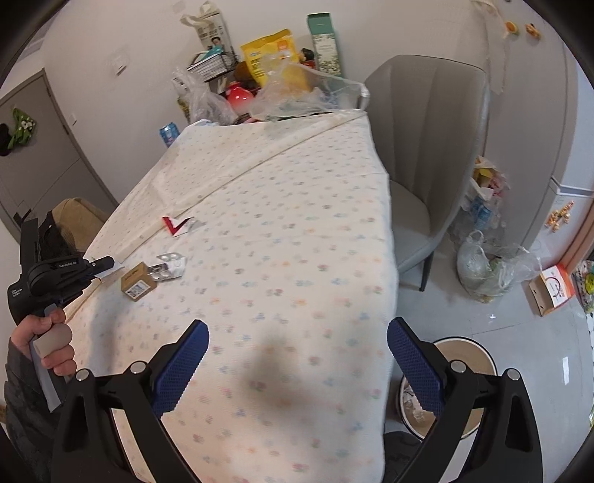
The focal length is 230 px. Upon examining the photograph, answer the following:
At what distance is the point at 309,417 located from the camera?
0.439 ft

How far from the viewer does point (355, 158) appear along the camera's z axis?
330mm

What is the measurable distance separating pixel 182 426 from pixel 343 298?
0.19 metres

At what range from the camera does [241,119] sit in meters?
0.65

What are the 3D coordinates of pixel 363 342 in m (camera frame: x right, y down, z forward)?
(0.051, 0.067, 0.161)

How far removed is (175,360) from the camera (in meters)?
0.07

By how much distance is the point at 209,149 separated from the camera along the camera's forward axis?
50.4 centimetres

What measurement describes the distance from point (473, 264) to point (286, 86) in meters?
0.91

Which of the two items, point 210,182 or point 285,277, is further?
point 210,182

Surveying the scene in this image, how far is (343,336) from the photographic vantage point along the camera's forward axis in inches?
6.62

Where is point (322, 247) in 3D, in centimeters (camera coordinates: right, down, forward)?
(2.6, -0.8, 23.0)

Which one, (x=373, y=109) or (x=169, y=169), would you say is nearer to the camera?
(x=169, y=169)

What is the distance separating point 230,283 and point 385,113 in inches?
27.94

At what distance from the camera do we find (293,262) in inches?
8.97

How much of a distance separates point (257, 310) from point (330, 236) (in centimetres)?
10.5

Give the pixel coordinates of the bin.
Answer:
(463, 356)

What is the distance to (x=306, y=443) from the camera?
0.395ft

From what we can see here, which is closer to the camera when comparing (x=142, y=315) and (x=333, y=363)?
(x=333, y=363)
